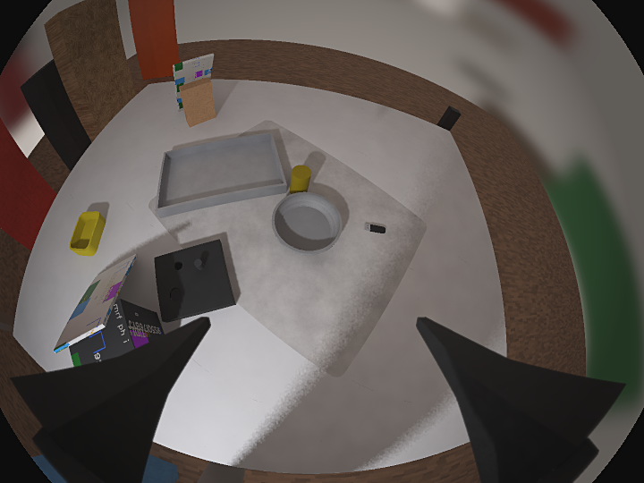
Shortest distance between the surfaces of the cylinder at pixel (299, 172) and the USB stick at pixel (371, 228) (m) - 0.135 m
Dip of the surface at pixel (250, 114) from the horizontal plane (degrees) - 0 deg
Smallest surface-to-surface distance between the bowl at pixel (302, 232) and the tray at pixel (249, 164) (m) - 0.028 m
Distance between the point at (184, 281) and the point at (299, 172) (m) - 0.281 m
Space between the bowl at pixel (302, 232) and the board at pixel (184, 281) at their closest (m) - 0.095 m
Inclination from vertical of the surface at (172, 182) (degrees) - 90 deg
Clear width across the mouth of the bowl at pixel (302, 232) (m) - 0.117 m
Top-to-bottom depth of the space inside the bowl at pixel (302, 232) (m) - 0.024 m
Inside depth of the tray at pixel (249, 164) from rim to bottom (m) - 0.021 m
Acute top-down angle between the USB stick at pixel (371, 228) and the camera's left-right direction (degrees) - 4 deg
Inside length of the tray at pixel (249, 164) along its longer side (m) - 0.259 m
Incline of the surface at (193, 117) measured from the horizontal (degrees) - 90 deg
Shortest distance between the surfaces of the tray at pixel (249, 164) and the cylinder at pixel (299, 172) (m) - 0.008 m
